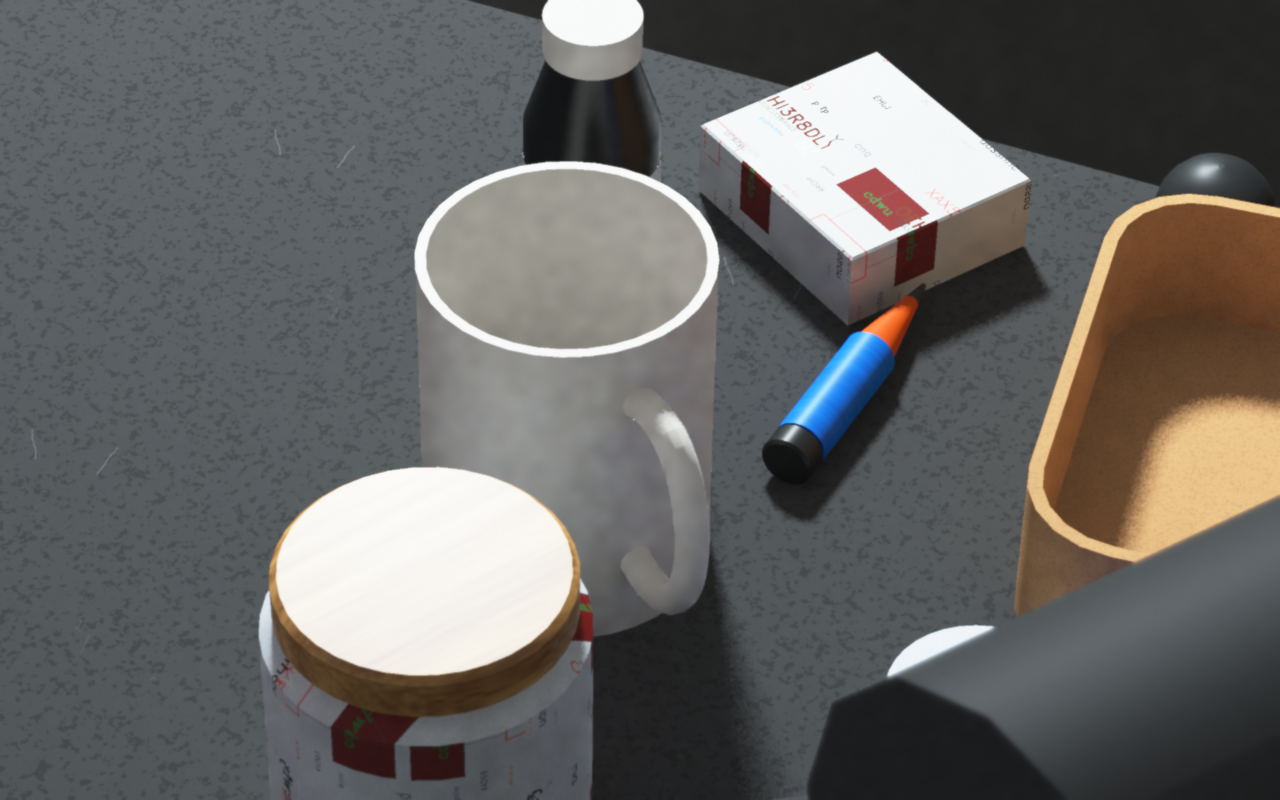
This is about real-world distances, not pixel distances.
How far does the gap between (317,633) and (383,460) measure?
0.761 ft

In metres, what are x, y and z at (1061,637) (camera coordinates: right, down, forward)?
(0.054, 0.030, 0.495)

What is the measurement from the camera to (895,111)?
4.248 ft

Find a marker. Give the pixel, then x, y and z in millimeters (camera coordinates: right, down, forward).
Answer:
(838, 395), at (61, -1, 1208)

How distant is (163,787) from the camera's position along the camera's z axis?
1.105 meters

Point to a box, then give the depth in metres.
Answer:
(863, 187), 1.265 metres

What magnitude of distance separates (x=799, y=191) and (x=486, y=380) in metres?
0.206

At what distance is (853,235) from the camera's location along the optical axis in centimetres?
124.6

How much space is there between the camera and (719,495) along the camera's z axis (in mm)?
1197

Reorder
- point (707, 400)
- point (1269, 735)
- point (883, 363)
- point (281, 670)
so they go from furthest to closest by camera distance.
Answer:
point (883, 363) > point (707, 400) > point (281, 670) > point (1269, 735)

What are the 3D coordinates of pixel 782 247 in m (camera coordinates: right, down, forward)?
(0.047, -0.050, 1.273)

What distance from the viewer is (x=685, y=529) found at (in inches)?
42.69

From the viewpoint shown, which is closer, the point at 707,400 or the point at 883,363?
the point at 707,400

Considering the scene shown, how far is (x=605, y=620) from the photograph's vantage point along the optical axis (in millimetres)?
1148

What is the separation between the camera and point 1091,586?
508 millimetres

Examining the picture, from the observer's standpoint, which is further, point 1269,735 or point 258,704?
point 258,704

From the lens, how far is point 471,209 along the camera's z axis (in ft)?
3.720

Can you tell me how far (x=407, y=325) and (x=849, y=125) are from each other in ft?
0.533

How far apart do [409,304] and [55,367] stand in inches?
4.55
